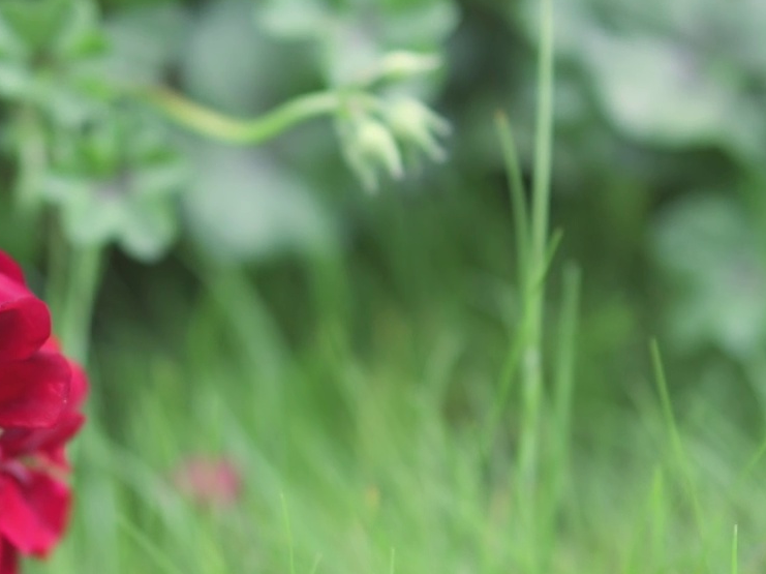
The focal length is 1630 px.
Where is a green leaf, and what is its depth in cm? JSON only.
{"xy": [253, 207], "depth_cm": 44.4}
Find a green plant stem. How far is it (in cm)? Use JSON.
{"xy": [241, 126], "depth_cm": 38.0}
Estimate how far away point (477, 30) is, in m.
0.477
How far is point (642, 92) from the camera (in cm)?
42.0
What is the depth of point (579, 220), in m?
0.493
